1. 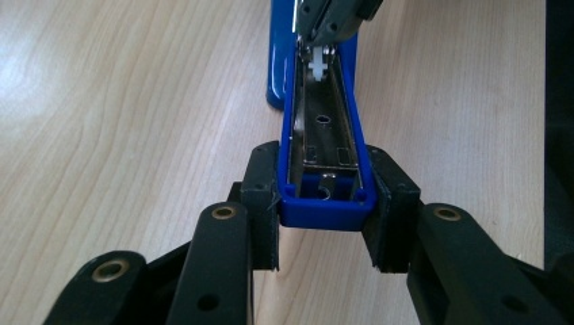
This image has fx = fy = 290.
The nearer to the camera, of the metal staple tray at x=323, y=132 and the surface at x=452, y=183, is the metal staple tray at x=323, y=132.
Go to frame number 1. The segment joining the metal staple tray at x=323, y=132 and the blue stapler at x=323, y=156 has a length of 0.9 cm.
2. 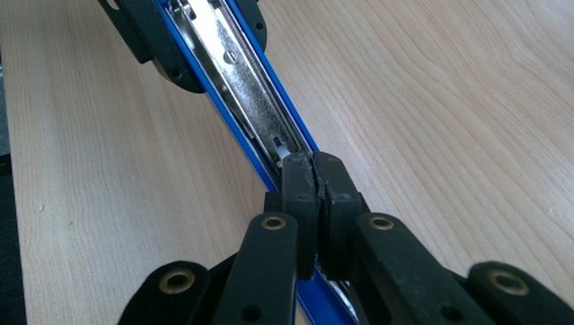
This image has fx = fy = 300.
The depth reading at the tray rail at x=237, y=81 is 9.5 cm.
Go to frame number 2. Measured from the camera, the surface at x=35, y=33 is 20.3 cm away.
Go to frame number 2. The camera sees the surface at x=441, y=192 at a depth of 15.5 cm.
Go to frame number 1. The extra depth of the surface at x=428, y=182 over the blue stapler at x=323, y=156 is 7.4 cm.
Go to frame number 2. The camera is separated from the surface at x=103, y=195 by 15.7 cm.
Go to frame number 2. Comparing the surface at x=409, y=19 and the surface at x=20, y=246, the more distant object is the surface at x=409, y=19.
